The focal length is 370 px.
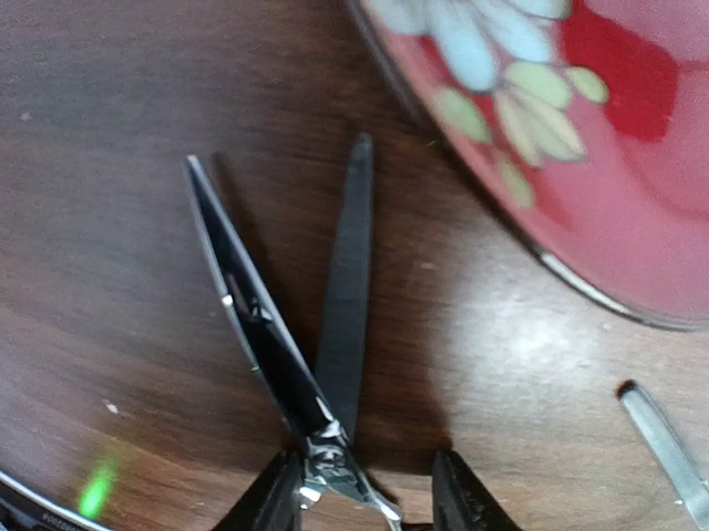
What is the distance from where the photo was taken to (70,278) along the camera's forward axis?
0.073m

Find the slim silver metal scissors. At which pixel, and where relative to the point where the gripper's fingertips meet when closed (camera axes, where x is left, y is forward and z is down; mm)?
(260,320), offset (22, -19, -44)

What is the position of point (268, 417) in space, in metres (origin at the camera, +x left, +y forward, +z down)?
(0.024, 0.087, 0.035)

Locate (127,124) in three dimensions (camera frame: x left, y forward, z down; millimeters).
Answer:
(47, 60, -30)

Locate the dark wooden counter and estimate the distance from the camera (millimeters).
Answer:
[100, 166], 63 millimeters

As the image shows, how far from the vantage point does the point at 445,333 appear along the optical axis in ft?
0.255

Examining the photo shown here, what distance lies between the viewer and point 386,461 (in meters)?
0.093

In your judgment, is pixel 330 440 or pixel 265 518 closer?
pixel 265 518

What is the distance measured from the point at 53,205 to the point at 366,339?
80mm

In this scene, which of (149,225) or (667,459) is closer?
(149,225)

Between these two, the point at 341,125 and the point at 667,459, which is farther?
the point at 667,459

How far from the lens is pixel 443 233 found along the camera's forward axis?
0.227 ft

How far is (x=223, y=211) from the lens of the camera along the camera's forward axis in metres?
0.066

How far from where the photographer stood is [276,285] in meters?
0.073

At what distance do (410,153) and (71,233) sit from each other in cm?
7.8

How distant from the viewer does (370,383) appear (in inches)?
3.26

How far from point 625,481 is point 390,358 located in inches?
4.66

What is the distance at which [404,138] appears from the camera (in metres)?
0.063

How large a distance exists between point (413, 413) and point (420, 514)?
49mm
